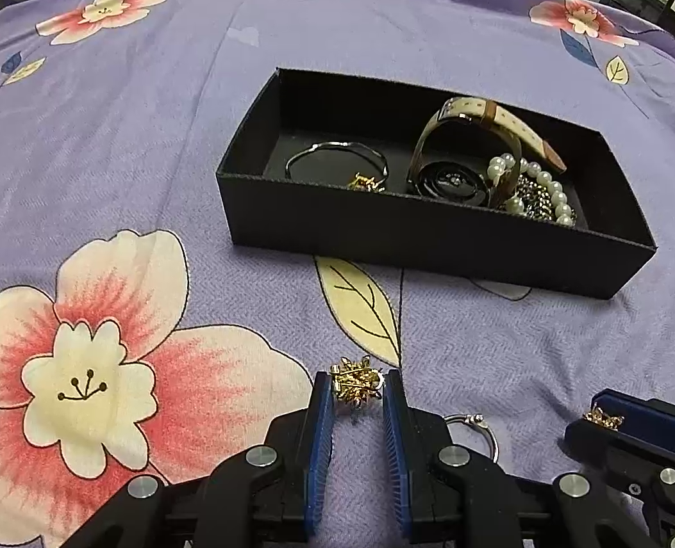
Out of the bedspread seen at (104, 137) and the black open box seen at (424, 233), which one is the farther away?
the bedspread
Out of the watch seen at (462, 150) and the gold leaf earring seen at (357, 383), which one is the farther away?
the watch
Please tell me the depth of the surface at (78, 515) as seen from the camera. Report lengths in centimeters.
9.5 centimeters
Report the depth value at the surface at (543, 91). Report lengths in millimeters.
282 millimeters
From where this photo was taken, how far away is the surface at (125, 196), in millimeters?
183 millimeters
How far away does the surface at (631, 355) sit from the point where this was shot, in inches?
5.8 inches
